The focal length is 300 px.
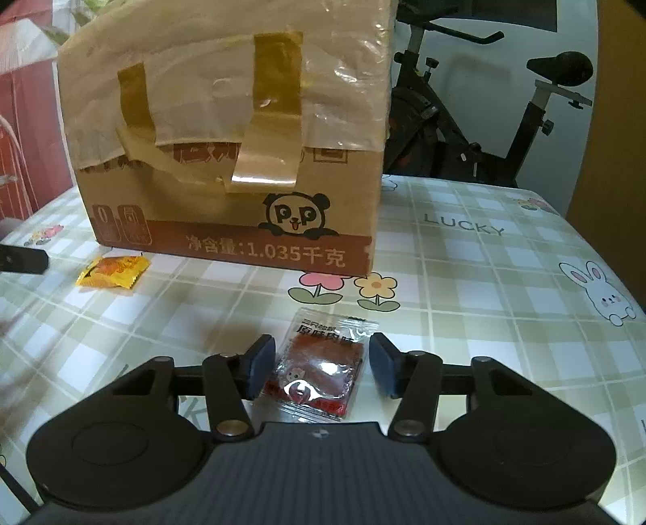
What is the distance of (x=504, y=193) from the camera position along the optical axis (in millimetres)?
376

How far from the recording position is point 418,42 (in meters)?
0.925

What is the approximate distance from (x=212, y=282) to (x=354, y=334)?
4.55 inches

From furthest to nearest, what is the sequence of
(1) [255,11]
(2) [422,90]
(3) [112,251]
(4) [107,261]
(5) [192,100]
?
1. (2) [422,90]
2. (3) [112,251]
3. (4) [107,261]
4. (5) [192,100]
5. (1) [255,11]

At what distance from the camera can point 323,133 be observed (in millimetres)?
160

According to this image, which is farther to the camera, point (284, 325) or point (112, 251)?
point (112, 251)

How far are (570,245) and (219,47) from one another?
38.1 cm

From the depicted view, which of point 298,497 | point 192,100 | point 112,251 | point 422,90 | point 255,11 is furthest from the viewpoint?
point 422,90

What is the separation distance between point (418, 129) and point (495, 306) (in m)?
1.118

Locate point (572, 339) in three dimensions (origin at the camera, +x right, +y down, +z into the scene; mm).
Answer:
(181, 52, 155)

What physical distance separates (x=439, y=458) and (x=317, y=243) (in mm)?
171

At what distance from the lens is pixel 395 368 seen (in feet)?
0.307

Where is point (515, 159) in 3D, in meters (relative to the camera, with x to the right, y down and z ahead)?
(0.668, -0.366, 0.827)

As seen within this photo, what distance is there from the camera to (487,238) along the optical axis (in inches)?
10.57

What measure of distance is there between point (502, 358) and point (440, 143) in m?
1.169

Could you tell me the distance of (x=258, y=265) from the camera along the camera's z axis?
0.757 ft

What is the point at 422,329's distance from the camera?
0.179m

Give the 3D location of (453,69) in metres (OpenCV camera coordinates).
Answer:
(0.620, -0.921, 1.084)

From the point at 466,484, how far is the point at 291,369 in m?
0.108

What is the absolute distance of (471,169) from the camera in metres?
0.908

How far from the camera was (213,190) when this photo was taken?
0.646 feet

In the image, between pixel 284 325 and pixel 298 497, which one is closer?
pixel 298 497
